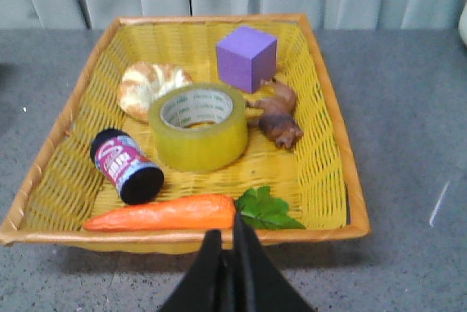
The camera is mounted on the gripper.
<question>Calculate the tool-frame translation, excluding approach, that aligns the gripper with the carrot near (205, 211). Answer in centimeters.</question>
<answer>The in-plane displacement from the gripper axis to the carrot near (205, 211) amounts to 2.1 cm to the left and 10.2 cm down.</answer>
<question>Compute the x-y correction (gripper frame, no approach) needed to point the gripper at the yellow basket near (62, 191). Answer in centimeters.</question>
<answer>It's 15.7 cm to the left and 10.0 cm down.</answer>
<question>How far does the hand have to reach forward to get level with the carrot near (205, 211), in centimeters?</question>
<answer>Approx. 21.0 cm.</answer>
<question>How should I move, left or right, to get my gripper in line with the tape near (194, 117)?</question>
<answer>left</answer>
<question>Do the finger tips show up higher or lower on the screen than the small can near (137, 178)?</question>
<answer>The finger tips are lower in the photo.</answer>
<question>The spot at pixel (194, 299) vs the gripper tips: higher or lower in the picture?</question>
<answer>The spot at pixel (194, 299) is lower in the picture.</answer>
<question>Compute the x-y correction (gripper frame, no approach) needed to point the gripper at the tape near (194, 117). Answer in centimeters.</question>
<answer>Aligning the claw with the tape near (194, 117) in the gripper's own frame takes 4.2 cm to the left and 6.6 cm down.</answer>
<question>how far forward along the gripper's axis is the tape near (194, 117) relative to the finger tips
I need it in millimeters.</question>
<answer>About 381 mm, forward only.</answer>
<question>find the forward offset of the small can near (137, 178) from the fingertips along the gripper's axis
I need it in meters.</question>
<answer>The small can near (137, 178) is 0.247 m ahead.</answer>
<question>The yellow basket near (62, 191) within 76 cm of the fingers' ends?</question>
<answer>yes</answer>
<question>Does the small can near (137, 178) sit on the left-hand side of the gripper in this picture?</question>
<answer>yes</answer>
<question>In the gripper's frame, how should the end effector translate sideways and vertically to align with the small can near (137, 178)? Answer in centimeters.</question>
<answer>Aligning the claw with the small can near (137, 178) in the gripper's frame takes 8.7 cm to the left and 8.8 cm down.</answer>
